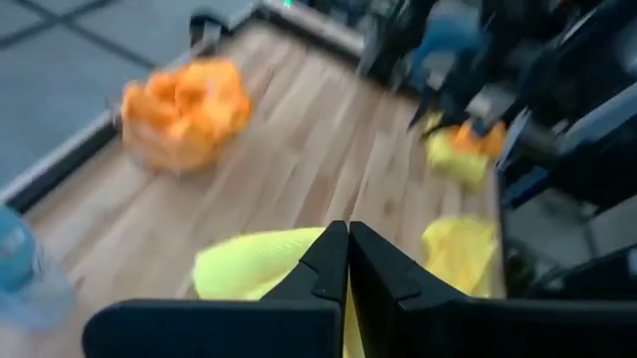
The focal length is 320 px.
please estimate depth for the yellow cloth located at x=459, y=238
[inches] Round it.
Approx. 23 inches.
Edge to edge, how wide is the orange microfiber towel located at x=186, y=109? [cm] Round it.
Approx. 19 centimeters.
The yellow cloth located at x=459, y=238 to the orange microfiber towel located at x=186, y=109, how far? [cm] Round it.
Approx. 52 centimeters.
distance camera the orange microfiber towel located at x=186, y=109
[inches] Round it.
Approx. 20 inches.
